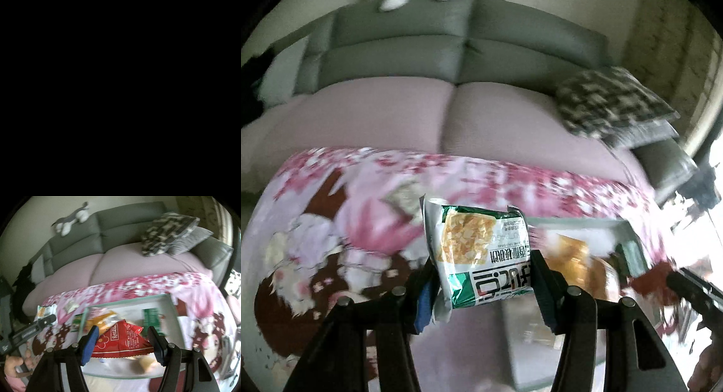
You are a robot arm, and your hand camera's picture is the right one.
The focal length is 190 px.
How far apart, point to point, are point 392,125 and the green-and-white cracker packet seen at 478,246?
approx. 455 mm
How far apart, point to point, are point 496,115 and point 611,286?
approx. 497 mm
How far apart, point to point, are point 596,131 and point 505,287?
approx. 602 mm
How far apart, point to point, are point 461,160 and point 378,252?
approx. 229 mm
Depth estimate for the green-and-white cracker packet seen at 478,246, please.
approx. 97 mm
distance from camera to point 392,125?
approx. 434 mm
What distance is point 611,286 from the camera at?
approx. 204 mm
